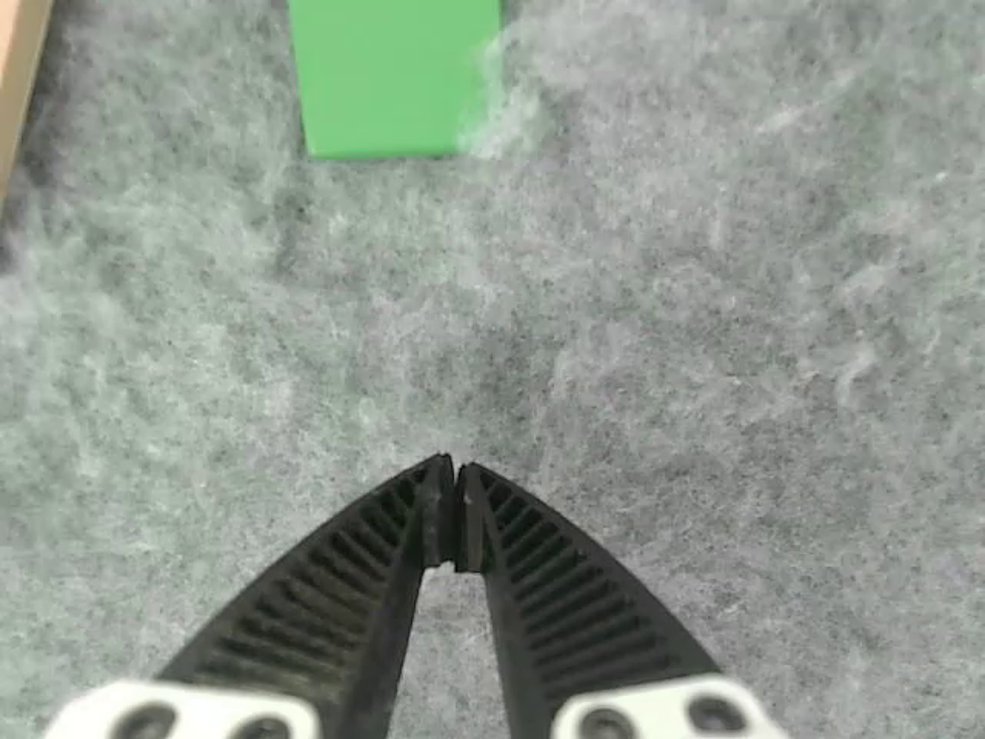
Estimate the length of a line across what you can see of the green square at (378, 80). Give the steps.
Physical span ~ 3.3 cm
Opposite edges: (297, 80), (496, 80)
Span in the image = 496 - 297 = 199 px
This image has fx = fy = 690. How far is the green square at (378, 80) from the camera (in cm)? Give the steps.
Depth = focal length * physical span / span in the image = 690 * 3.3 / 199 = 11.4 cm
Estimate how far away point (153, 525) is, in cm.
13.8
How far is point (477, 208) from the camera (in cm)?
13.4
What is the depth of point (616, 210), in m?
0.136
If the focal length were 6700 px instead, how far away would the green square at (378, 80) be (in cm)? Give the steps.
Depth = focal length * physical span / span in the image = 6700 * 3.3 / 199 = 111.1 cm
